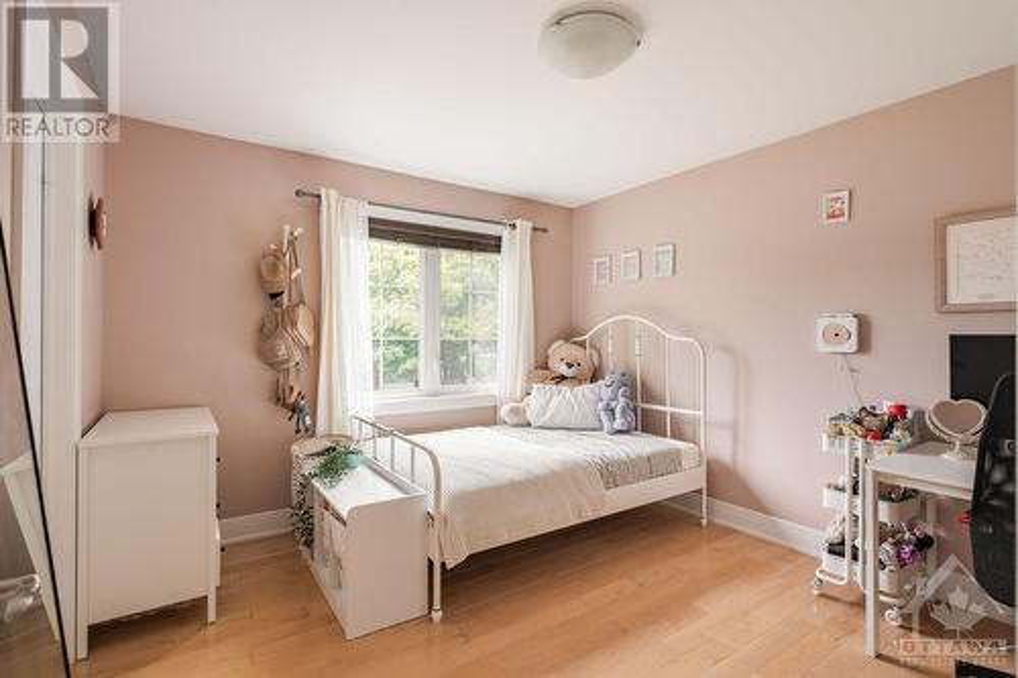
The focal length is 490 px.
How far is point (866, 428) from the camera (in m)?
2.083
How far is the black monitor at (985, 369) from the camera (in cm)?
203.1
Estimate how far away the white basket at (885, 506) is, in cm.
198.5
